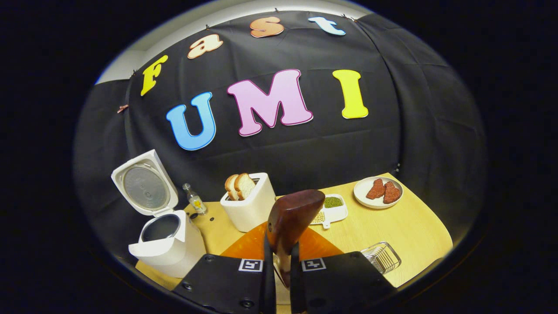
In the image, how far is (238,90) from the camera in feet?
1.820

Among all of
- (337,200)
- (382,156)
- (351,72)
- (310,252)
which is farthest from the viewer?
(382,156)

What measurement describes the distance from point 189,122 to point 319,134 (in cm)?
66.9

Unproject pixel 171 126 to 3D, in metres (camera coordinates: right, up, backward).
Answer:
(-0.610, 0.216, -0.588)

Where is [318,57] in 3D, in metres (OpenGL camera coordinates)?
(0.194, 0.598, -0.513)

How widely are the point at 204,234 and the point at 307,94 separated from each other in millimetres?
849

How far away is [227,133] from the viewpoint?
63.0 cm

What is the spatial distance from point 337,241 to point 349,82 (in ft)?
2.617

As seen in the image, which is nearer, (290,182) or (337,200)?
(337,200)

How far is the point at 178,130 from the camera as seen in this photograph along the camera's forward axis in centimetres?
60.3

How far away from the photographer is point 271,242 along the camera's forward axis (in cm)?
8.5

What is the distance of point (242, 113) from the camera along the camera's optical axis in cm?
59.8

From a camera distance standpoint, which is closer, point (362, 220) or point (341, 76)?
point (362, 220)

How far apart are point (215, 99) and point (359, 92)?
742 millimetres

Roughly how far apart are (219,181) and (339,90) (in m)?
0.840

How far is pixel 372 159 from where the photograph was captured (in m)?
0.705

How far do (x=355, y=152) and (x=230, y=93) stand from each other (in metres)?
0.723

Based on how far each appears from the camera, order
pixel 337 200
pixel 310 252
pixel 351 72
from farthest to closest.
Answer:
pixel 351 72, pixel 337 200, pixel 310 252

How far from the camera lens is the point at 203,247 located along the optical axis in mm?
327

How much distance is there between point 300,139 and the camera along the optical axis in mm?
649

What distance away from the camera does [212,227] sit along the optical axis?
1.605 feet

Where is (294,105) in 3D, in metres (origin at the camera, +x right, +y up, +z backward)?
(0.066, 0.283, -0.594)

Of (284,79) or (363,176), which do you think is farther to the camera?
(363,176)
